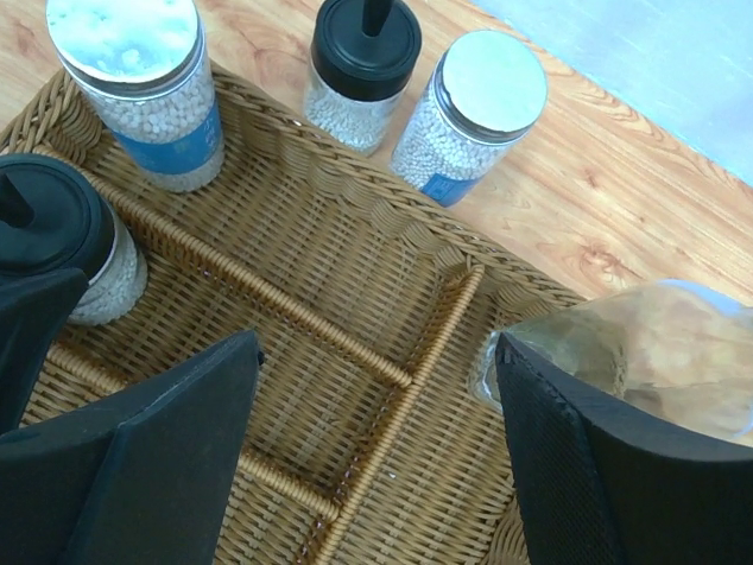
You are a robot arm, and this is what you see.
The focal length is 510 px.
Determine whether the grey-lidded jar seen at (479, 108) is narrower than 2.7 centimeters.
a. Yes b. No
b.
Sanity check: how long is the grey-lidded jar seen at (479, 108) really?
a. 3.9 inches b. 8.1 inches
a.
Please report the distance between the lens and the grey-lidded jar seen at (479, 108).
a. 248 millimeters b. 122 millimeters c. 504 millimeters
a.
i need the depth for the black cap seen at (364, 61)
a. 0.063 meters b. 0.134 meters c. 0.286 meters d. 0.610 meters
c.
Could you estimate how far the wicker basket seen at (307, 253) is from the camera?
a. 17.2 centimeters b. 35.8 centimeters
b.
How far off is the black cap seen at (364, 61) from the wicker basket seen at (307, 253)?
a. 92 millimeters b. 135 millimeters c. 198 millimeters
b.
